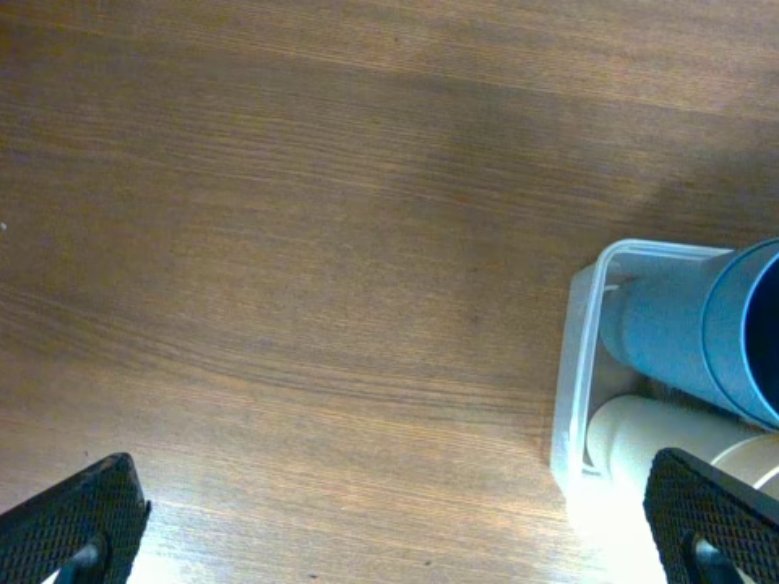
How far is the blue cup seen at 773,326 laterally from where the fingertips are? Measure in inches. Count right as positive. 8.4
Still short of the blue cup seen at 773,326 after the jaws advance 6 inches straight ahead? yes
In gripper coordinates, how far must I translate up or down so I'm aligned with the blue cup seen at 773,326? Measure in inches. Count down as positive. 3.0
